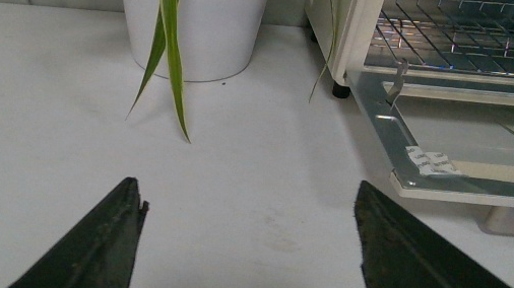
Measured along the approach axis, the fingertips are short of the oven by 10.1 in.
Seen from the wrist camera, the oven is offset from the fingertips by 8.8 in to the right.
